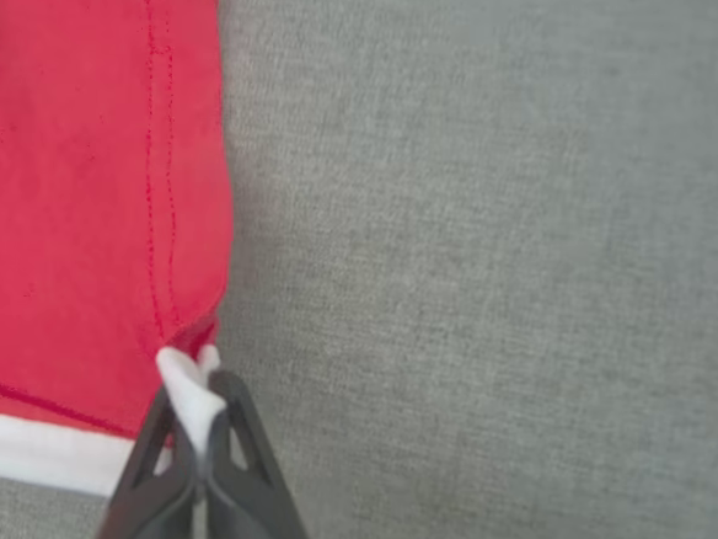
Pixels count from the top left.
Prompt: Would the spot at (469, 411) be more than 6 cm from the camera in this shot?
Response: yes

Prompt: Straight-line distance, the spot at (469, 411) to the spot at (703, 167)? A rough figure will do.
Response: About 8 cm.

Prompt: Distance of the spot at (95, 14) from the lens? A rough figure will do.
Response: Maybe 16 cm.

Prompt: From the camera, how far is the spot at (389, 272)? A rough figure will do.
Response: Depth: 16 cm.

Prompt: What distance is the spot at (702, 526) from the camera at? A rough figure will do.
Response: Looks like 15 cm.

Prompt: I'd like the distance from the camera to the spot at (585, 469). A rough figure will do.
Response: It's roughly 15 cm from the lens.

